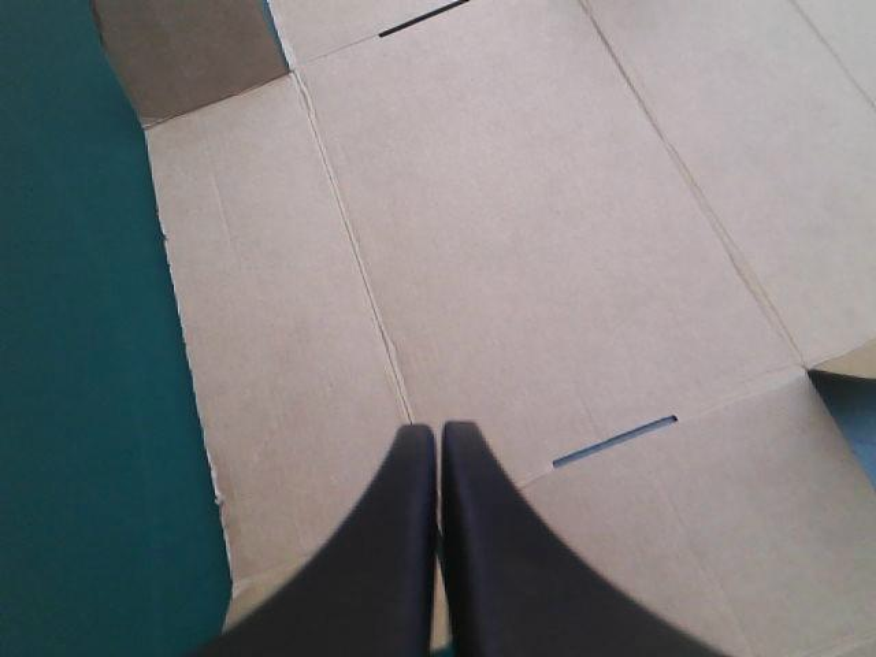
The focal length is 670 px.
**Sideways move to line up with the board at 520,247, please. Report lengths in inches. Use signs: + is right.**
+1.8

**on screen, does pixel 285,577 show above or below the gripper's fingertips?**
below

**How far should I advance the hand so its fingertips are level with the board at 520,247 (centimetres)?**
23.5

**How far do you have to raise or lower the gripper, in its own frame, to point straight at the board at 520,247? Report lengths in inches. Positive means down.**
+1.2

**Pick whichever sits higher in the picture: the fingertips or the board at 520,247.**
the board at 520,247

